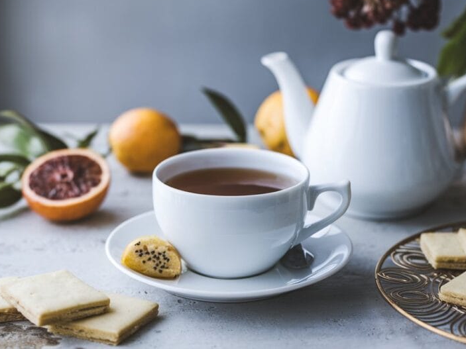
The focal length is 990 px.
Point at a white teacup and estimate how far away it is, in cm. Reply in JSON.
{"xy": [238, 216], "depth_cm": 60.4}
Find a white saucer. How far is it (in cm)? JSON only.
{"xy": [235, 289], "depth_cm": 61.9}
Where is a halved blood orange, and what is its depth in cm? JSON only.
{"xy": [66, 183], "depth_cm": 77.4}
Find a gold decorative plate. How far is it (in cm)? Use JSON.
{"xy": [427, 282], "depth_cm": 63.5}
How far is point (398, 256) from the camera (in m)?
0.671
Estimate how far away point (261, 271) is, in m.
0.640
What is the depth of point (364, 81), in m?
0.731
